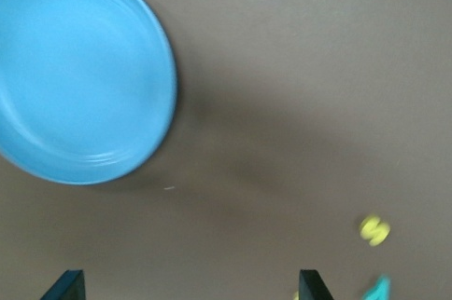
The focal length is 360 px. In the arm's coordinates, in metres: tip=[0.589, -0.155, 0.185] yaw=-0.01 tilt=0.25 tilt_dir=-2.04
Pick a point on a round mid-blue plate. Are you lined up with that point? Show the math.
Round mid-blue plate: pixel (64, 67)
Spot straight below the gripper: (227, 144)
Error right in the image ~ -0.149 m
Error up in the image ~ 0.075 m
Image right, in the arm's axes = (cos(yaw), sin(yaw)) = (cos(-0.01), sin(-0.01)) = (1.000, -0.010)
Image up, in the arm's axes = (-sin(yaw), cos(yaw)) = (0.010, 1.000)
Move = error right * image right + error up * image up = -0.149 * (1.000, -0.010) + 0.075 * (0.010, 1.000) = (-0.148, 0.076) m
Target = tip + move = (0.589, -0.155) + (-0.148, 0.076) = (0.441, -0.079) m
Length of the move = sqrt((-0.148)**2 + 0.076**2) = 0.166 m
Lined up (within 0.02 m)? 0.166 >= 0.02, so no
